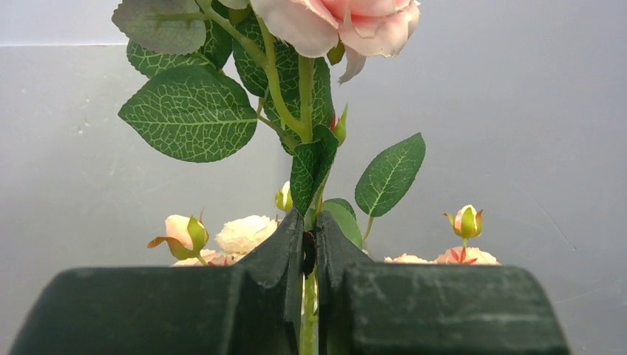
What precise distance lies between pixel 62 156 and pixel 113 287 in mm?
577

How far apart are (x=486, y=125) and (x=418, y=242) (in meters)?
0.28

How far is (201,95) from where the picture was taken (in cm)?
10.4

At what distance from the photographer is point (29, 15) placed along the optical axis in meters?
0.41

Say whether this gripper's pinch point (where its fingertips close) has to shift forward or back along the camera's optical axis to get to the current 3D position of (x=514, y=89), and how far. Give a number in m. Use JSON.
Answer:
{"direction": "forward", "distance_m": 0.334}

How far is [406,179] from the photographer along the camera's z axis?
0.16m

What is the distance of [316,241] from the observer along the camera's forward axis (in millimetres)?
104

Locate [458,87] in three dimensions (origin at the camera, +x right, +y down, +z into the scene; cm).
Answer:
(24.6, -15.6, 53.7)

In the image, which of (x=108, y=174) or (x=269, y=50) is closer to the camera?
(x=269, y=50)

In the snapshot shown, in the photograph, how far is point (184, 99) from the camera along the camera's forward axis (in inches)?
4.05

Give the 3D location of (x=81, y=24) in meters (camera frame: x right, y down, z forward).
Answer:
(-0.329, -0.220, 0.449)

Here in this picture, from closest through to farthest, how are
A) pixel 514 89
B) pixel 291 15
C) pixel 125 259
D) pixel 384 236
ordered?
pixel 291 15 < pixel 514 89 < pixel 125 259 < pixel 384 236

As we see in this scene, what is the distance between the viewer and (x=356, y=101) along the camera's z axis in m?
0.69

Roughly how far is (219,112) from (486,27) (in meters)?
0.52

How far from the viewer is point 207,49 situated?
0.10 metres

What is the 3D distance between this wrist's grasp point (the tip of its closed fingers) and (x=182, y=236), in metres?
0.12

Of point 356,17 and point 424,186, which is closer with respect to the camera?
point 356,17

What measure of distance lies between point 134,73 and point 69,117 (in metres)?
0.12

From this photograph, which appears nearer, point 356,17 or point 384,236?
point 356,17

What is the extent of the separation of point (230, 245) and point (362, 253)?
0.752ft

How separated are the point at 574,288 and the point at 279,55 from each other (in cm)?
62.7

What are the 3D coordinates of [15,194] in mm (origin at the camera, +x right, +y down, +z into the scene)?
(-427, 21, 453)

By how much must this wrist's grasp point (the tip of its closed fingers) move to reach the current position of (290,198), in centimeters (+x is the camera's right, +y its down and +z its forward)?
(-2.1, 0.1, 17.7)

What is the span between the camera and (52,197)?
488 mm

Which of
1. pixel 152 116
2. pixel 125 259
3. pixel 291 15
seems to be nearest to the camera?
pixel 291 15

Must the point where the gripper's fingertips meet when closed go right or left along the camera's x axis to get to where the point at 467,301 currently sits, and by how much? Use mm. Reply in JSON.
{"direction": "right", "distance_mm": 18}

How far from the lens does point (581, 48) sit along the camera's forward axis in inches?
16.49
